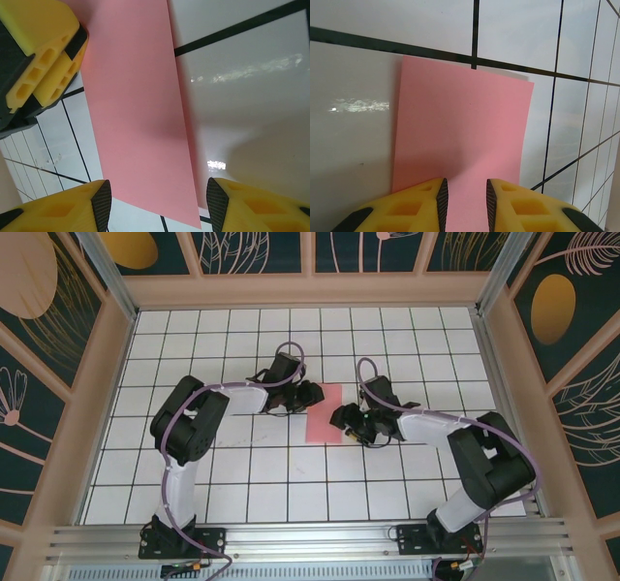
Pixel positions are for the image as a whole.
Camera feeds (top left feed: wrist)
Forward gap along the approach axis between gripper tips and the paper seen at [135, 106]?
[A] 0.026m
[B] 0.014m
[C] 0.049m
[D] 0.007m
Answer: [C] 0.049m
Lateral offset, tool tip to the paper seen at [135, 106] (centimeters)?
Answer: Left by 1.5cm
